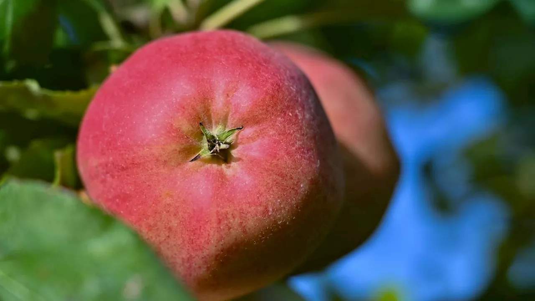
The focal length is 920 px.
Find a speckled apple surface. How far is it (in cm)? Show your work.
Pixel: (210, 190)
Endpoints: (122, 64), (306, 255)
Size in the image = sqrt((306 - 122)**2 + (255 - 64)**2) = 265 px
Real size ~ 6.6 cm
Depth = focal length * real size / size in the image = 920 * 6.6 / 265 = 22.9 cm
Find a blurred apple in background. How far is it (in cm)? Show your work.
Pixel: (355, 151)
Endpoints: (336, 60), (364, 241)
Size in the image = sqrt((364 - 336)**2 + (241 - 60)**2) = 183 px
Real size ~ 5.9 cm
Depth = focal length * real size / size in the image = 920 * 5.9 / 183 = 29.7 cm
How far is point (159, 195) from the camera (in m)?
0.22
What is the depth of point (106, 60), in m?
0.29
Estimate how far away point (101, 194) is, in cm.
23.6
